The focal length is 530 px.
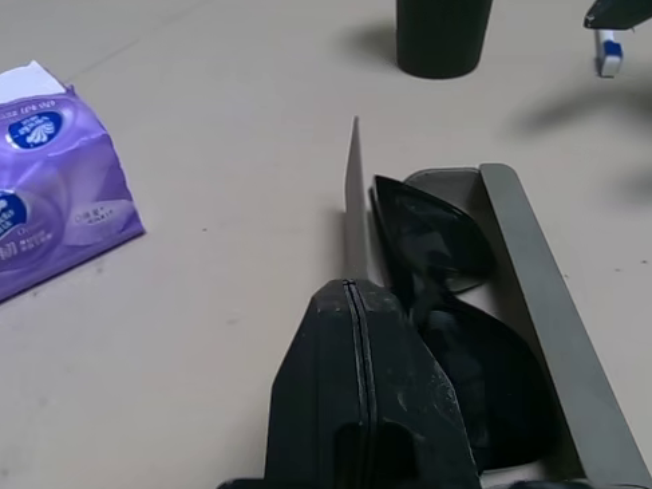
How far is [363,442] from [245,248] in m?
0.18

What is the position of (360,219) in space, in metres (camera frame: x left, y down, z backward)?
(-0.014, -0.010, -0.211)

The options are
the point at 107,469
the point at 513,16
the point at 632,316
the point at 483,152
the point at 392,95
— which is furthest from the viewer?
the point at 513,16

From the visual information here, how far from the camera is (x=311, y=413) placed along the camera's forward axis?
75 mm

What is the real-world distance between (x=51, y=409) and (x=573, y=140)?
295mm

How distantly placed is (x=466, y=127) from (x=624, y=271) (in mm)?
131

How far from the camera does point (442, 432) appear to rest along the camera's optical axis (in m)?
0.07

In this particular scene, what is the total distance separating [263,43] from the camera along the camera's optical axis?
43.5cm

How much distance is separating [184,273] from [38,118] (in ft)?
0.30

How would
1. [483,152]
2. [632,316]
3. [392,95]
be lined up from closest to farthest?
[632,316] → [483,152] → [392,95]

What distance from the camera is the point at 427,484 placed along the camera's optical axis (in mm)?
62

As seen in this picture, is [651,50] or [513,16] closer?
[651,50]

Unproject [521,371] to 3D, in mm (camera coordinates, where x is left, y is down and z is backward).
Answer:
(-64, 42, -171)

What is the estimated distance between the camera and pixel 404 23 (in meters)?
0.36

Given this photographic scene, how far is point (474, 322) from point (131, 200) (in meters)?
0.17

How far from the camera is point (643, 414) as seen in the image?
0.18m

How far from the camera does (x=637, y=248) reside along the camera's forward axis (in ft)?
0.77

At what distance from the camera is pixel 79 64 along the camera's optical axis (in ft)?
1.41

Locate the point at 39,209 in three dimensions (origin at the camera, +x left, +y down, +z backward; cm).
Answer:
(12.2, -1.5, -22.0)

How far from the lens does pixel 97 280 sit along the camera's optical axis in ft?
0.79

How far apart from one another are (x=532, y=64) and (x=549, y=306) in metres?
0.25

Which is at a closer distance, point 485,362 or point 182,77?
point 485,362

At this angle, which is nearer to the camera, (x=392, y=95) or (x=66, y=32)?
(x=392, y=95)
